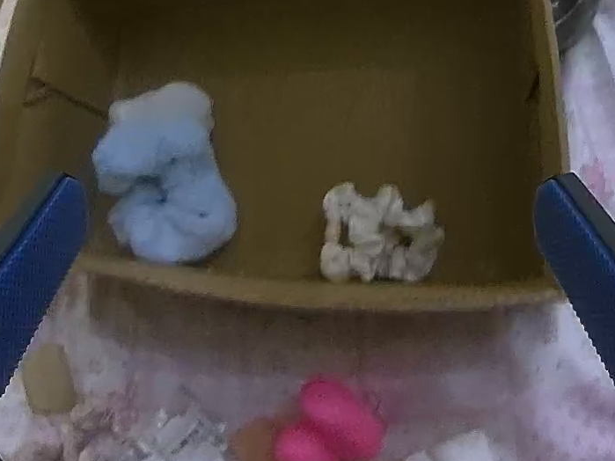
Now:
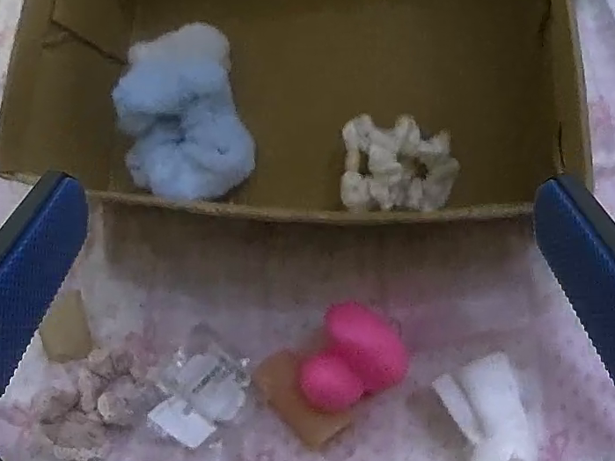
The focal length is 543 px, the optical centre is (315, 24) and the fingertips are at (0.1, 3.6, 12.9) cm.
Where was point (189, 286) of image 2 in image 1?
[170, 348]
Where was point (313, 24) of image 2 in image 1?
[297, 83]
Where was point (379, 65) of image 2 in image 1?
[363, 129]
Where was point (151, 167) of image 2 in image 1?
[133, 228]
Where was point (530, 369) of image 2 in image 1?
[508, 444]
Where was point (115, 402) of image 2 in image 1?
[96, 459]
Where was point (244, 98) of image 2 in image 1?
[226, 158]
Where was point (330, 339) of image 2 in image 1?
[306, 410]
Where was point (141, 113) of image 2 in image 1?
[121, 175]
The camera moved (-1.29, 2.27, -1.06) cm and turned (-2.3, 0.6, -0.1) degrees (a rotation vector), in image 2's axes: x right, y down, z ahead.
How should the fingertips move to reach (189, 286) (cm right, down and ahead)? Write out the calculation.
In image 1: (170, 348)
Lens distortion: too large to triangulate
Depth ~ 26.4 cm
Right of the camera ~ -6.8 cm
Down from the camera ~ 14.2 cm
Offset = (right, down, depth) - fingertips = (-6.8, 14.2, 26.4) - (0.1, 3.6, 12.9) = (-6.9, 10.6, 13.5) cm
If I closed now, would that point be between the fingertips? no
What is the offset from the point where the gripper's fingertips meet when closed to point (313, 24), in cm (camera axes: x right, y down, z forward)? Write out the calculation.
In image 1: (297, 83)
Lens distortion: small
Without the rotation = (297, 83) rotated by (2.3, -0.6, 0.1) degrees = (291, 61)
Parallax in y = 61 - 24 = 37 px
Pixels from centre = 61 - 24 = 37 px
Depth = (focal length * move down - pixels from centre * move ahead) / parallax = (543 * 2.27 - 37 * (-1.06)) / 37 = (1232.61 - (-39.22)) / 37 = 1271.83 / 37 = 34.4 cm
Right of the camera = (x - centre x) * depth / focal length = (313 - 315) * 34.4 / 543 = -0.1 cm
Down from the camera = (y - centre y) * depth / focal length = (24 - 24) * 34.4 / 543 = 0.0 cm
Offset = (right, down, depth) - fingertips = (-0.1, 0.0, 34.4) - (0.1, 3.6, 12.9) = (-0.2, -3.6, 21.5) cm
If I closed now, would that point be between the fingertips? no
